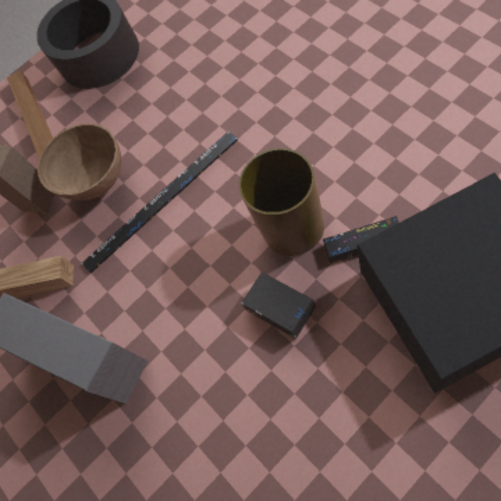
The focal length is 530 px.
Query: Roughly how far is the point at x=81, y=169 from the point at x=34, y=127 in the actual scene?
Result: 8.5 cm
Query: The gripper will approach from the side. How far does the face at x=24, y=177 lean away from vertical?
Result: 0°
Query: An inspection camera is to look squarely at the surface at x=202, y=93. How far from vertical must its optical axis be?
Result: 0°
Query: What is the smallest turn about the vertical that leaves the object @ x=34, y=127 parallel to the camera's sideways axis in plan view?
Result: 63°
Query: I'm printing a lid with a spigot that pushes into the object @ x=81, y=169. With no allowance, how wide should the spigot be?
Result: 7.9 cm
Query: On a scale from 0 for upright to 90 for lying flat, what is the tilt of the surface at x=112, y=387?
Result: 0°
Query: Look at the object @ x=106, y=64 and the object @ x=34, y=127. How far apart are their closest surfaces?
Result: 3.9 cm
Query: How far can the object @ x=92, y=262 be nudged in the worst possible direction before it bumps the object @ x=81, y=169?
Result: 3.6 cm
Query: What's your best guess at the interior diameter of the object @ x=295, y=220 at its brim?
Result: 5.8 cm
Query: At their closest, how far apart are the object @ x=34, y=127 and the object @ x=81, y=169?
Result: 1.8 cm
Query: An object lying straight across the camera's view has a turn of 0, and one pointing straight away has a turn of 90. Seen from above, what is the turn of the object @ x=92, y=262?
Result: 43°
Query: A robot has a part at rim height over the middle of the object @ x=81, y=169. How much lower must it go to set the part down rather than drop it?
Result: 3.6 cm
